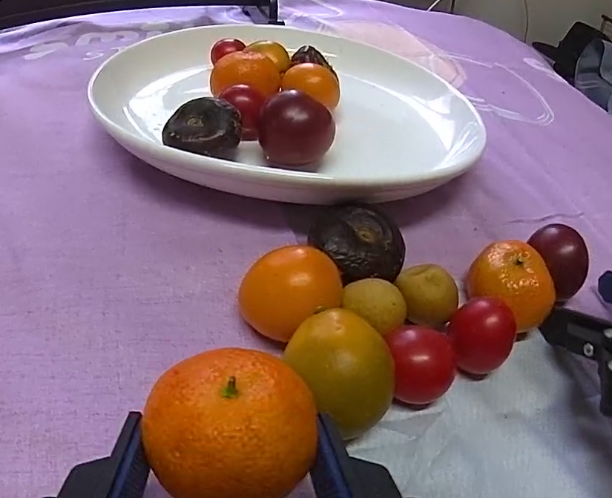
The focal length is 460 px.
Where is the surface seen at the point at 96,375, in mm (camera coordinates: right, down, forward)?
(-74, 44, 145)

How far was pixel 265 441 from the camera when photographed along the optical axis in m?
0.091

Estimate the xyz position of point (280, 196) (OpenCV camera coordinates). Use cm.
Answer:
(-1.1, -2.4, 20.5)

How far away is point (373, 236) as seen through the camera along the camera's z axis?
0.196 m

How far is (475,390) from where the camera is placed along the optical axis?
0.171 metres

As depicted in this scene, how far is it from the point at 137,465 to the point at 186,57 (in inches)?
12.58

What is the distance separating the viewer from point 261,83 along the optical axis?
0.894 feet

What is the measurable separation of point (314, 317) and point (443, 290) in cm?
6.4

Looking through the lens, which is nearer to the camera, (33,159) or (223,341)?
(223,341)

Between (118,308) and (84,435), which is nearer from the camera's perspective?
(84,435)

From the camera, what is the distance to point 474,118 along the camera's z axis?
11.30 inches

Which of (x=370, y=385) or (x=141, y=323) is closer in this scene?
(x=370, y=385)

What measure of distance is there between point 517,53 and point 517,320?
53.6 centimetres

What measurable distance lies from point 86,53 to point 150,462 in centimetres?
38.1

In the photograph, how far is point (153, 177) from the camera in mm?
231

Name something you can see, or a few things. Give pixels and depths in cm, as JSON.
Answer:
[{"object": "dark wooden screen stand", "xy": [100, 1], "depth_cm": 40.6}, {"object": "mandarin", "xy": [230, 428], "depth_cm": 9.0}, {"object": "white oval plate", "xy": [413, 142], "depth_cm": 29.6}]

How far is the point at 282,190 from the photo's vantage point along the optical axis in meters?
0.198

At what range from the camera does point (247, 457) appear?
8.8 cm
